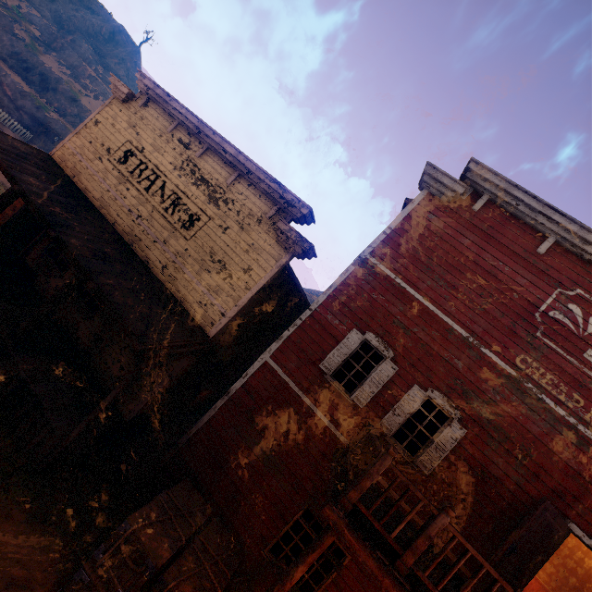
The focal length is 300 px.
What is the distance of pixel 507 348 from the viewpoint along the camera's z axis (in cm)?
721

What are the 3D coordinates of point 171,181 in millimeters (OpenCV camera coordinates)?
(-4220, -3874, 10039)

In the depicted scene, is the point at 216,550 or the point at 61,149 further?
the point at 61,149

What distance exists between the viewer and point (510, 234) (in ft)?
25.7

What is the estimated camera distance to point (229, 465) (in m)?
7.63

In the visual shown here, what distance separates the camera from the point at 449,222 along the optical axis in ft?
26.9

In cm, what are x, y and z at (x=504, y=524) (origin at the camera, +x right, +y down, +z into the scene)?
(450, 492, 639)

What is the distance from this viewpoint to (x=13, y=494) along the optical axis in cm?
580

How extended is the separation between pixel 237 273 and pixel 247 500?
235 inches

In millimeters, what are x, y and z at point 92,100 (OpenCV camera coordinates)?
(-27159, -26169, 39594)

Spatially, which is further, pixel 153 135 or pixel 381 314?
pixel 153 135

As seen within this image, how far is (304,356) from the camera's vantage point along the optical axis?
26.2ft

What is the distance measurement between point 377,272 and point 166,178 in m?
7.73

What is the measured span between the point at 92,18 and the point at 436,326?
69.5 m

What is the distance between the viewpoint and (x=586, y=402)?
6.68 metres

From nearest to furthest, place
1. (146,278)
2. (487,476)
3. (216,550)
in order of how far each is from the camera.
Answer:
(216,550) → (487,476) → (146,278)

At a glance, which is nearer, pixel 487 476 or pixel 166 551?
pixel 166 551

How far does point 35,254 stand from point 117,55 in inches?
2319

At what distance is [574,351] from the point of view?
22.8 feet

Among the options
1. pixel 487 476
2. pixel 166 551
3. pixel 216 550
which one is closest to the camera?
pixel 166 551

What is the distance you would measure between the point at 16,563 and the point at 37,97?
43.7 m

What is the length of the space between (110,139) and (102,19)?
60581 millimetres

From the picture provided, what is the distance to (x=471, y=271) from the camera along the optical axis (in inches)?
307
